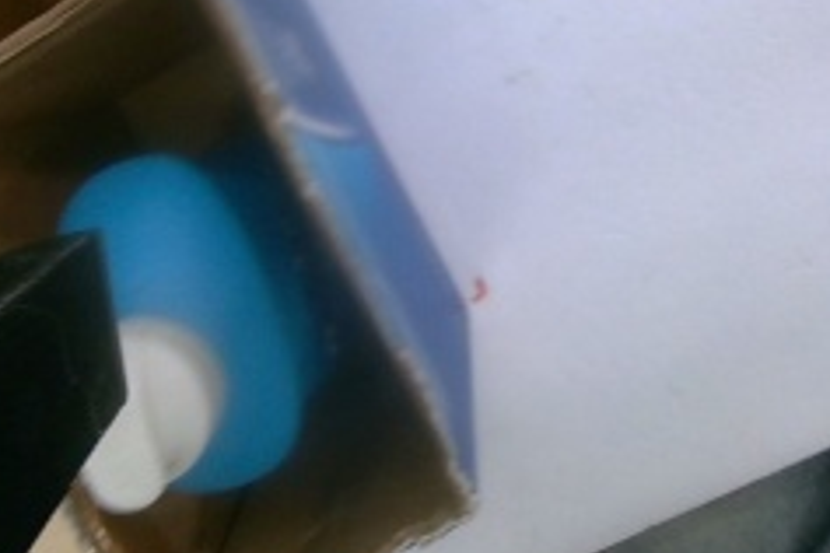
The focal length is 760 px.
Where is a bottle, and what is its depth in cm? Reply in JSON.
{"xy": [222, 327], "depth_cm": 16.6}
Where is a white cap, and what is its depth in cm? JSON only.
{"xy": [152, 446], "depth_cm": 14.4}
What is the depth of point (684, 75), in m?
0.32
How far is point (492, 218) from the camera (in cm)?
33.7
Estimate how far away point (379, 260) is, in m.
0.19
